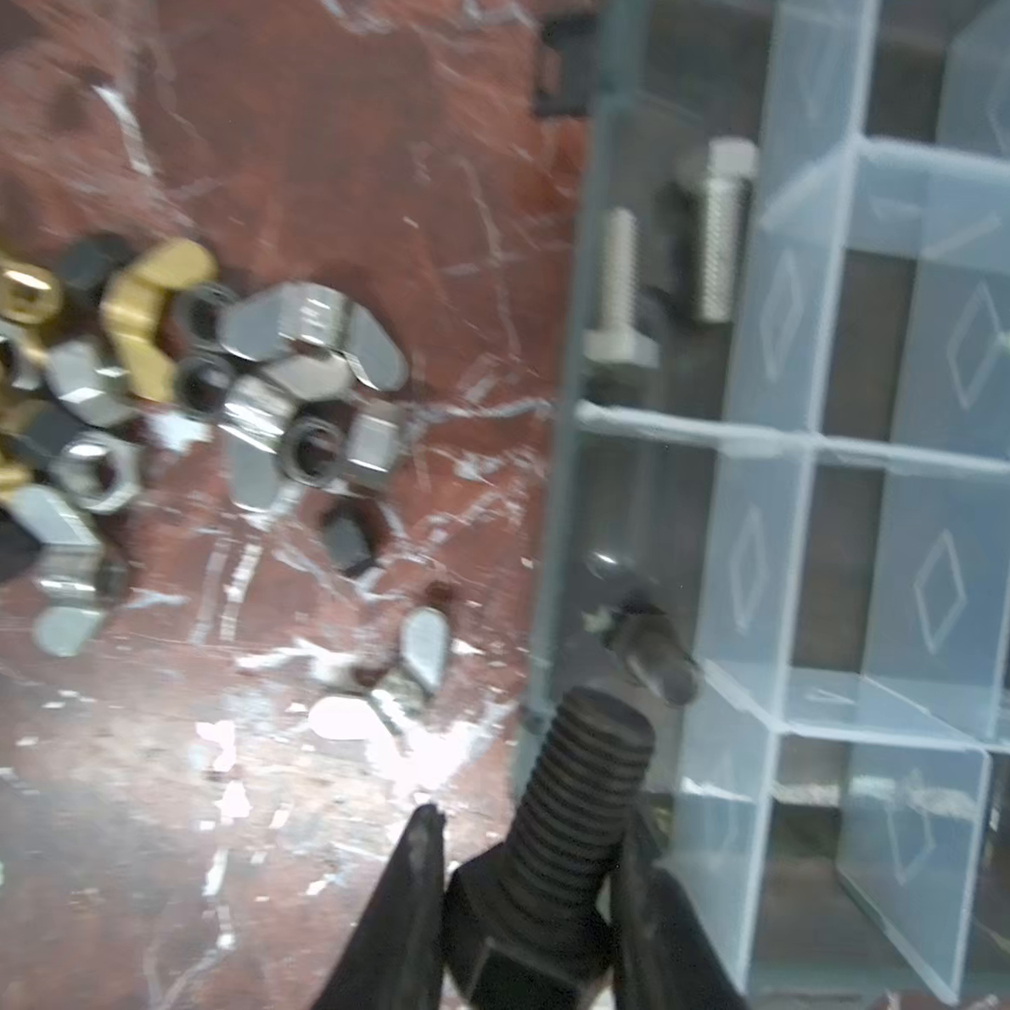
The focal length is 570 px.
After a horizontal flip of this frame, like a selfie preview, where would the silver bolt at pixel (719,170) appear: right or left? left
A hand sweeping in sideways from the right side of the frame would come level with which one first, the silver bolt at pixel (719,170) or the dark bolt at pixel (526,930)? the silver bolt
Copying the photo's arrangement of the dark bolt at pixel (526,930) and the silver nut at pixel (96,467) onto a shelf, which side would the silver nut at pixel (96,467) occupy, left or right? left
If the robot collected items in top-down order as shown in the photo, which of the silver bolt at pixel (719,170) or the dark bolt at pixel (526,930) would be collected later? the dark bolt
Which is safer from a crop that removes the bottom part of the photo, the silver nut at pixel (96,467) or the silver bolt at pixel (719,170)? the silver bolt
